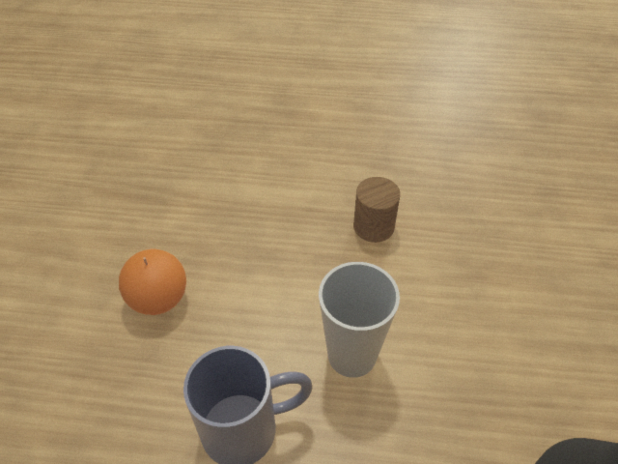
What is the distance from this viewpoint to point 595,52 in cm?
93.4

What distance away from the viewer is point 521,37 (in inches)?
37.75

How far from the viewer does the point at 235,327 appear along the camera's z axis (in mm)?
645

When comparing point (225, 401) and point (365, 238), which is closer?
point (225, 401)

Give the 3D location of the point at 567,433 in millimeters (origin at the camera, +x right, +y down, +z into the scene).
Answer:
(240, 187, 575)

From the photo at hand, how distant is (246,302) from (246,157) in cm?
21.9

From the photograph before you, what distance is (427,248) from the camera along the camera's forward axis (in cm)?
70.7

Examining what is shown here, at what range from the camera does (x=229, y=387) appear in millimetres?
577

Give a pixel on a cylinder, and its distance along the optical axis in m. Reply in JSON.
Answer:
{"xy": [376, 209], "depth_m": 0.666}

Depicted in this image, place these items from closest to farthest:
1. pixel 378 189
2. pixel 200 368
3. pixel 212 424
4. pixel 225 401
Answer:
1. pixel 212 424
2. pixel 200 368
3. pixel 225 401
4. pixel 378 189

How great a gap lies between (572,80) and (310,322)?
0.549 meters

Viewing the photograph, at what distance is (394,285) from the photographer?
0.541 m

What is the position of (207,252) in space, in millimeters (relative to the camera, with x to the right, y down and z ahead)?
(-116, 24, 704)

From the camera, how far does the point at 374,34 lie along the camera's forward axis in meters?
0.964

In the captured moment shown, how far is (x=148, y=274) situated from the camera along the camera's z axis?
2.006 ft

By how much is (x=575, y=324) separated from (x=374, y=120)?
14.51 inches

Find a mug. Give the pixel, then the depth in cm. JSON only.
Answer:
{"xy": [232, 398], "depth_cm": 59.2}

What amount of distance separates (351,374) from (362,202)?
185 mm

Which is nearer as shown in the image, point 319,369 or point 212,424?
point 212,424
